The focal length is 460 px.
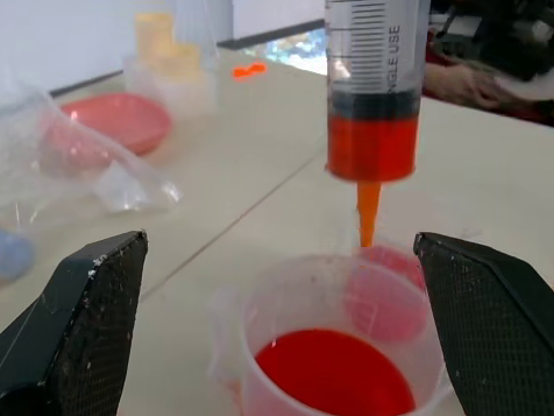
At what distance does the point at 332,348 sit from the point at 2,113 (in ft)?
1.419

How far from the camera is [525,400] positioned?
6.8cm

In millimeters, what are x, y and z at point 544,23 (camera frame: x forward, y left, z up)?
(178, -99, 69)

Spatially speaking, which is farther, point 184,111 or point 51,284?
point 184,111

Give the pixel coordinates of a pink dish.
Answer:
(111, 119)

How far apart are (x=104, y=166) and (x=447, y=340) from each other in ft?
1.300

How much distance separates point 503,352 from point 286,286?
0.595 ft

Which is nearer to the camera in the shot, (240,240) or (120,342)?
(120,342)

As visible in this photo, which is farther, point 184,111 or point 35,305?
point 184,111

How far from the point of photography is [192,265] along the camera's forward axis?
1.242ft

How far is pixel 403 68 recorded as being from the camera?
18.9cm

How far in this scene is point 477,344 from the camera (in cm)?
7.9

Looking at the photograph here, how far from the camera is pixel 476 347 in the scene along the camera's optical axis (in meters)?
0.079

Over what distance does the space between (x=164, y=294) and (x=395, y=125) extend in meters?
0.227

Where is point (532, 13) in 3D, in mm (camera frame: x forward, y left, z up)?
(173, -92, 71)

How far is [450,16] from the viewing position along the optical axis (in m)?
0.190

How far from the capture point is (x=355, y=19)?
181 mm

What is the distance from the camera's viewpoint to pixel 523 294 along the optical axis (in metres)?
0.072
